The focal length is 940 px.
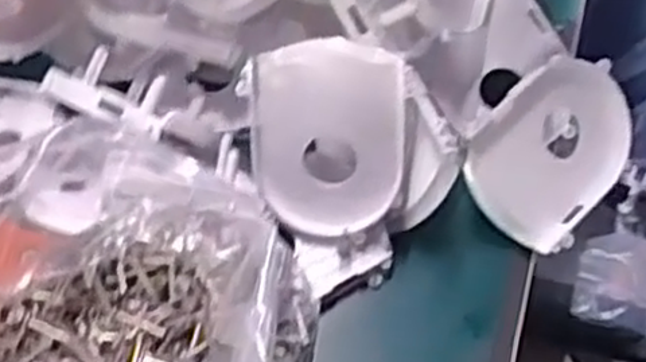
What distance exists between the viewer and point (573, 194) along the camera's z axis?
43.4cm

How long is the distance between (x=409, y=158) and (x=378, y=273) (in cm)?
5.4

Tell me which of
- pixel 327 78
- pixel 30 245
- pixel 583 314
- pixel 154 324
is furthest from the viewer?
pixel 583 314

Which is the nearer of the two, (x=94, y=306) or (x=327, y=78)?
(x=94, y=306)

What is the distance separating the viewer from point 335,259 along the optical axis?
0.418 m

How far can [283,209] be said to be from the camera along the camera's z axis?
1.378 ft

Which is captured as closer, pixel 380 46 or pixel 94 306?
pixel 94 306

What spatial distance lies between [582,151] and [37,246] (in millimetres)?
246

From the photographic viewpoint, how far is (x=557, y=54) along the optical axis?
44.3 centimetres

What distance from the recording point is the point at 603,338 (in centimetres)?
58.0

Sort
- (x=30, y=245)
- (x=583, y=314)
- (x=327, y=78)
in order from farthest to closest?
(x=583, y=314) > (x=327, y=78) > (x=30, y=245)

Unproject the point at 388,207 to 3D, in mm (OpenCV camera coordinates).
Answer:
(29, 12, 412)

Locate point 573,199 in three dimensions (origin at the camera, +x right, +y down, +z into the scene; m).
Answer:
(0.115, 0.009, 0.434)

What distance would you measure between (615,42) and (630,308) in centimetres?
36.8

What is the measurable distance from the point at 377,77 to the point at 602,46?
1.784ft

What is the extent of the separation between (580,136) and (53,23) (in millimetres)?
251

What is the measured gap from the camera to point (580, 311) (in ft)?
1.914

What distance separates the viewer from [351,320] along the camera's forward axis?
0.417 metres

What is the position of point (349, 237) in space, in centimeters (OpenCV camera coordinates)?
(1.2, 2.5, 41.7)

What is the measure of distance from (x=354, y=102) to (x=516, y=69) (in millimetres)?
94

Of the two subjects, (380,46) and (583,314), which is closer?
(380,46)

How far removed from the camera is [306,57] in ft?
1.325

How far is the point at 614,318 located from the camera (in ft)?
1.905
